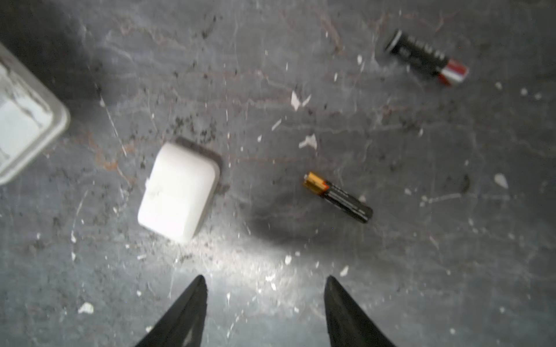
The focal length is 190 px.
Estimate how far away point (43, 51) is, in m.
0.130
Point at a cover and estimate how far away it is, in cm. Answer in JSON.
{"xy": [179, 192], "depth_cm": 11.8}
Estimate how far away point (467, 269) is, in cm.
11.8
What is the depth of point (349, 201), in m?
0.120
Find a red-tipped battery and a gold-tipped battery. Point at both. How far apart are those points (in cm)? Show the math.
Red-tipped battery: pixel (427, 57), depth ~ 10.4 cm
Gold-tipped battery: pixel (338, 197), depth ~ 12.0 cm
Gap in the image plane ~ 8.4 cm
Depth gap = 12.0 - 10.4 = 1.6 cm
Distance = sqrt(gap in the image plane**2 + depth gap**2) = sqrt(8.4**2 + 1.6**2) = 8.6 cm
